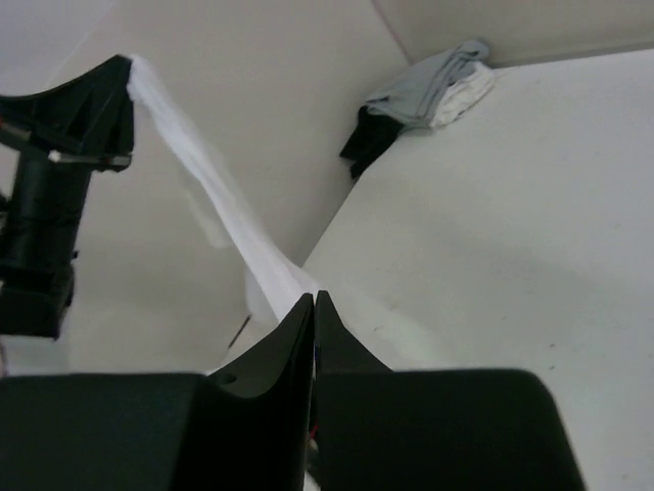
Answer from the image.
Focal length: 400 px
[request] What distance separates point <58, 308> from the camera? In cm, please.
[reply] 39.1 cm.
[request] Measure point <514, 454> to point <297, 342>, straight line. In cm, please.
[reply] 7.2 cm.
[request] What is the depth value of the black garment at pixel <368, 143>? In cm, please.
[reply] 91.6 cm.
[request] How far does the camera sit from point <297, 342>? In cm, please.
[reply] 9.8 cm.
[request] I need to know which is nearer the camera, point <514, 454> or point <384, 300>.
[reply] Point <514, 454>.
